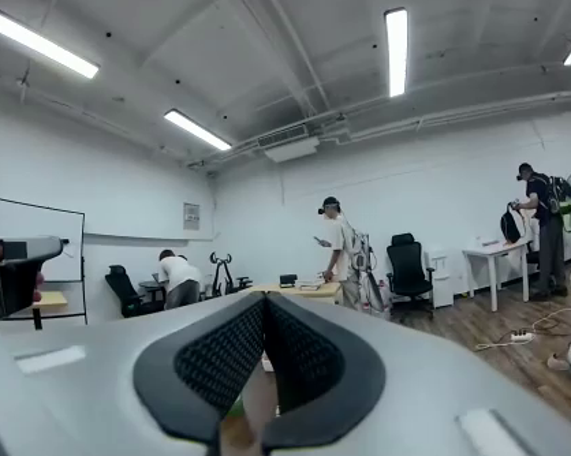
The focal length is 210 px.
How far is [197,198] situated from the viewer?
425.6 cm

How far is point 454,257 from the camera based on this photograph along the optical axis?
2.823m

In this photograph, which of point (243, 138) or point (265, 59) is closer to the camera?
point (265, 59)

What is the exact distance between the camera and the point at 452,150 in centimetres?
282.0

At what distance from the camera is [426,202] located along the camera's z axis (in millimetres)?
3017

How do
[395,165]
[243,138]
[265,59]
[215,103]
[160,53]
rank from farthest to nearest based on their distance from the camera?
[243,138] > [395,165] > [215,103] > [265,59] > [160,53]

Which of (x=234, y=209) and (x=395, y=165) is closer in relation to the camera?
(x=395, y=165)

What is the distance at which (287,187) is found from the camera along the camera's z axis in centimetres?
401.3

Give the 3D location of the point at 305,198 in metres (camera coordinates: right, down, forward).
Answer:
(0.378, -0.549, 3.854)

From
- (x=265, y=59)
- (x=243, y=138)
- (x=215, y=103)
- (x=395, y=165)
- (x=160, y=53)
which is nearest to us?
(x=160, y=53)

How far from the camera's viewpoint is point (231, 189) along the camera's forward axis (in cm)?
454.5

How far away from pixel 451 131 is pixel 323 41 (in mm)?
2650

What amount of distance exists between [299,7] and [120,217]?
150.51 inches

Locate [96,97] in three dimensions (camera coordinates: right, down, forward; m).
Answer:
(-2.713, -1.772, 1.867)

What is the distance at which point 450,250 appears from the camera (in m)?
2.855

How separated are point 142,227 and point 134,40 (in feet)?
9.186

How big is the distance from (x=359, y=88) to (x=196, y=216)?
4.071m

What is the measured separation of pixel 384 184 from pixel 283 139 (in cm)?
187.9

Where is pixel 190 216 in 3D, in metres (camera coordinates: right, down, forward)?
(-1.994, -0.207, 4.069)

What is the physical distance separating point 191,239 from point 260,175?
1998 millimetres

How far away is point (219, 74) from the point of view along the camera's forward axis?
2211 millimetres

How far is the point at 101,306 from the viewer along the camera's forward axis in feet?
7.641

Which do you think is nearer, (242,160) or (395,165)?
(395,165)
